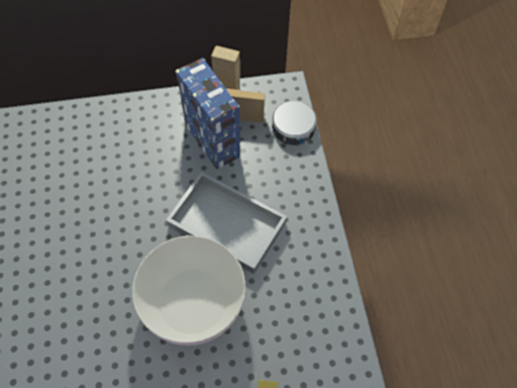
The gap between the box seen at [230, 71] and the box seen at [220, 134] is 2.0 inches.
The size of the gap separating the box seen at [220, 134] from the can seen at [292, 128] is 3.1 inches.
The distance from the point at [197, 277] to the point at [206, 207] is 5.3 inches.
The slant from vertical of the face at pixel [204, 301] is 90 degrees.
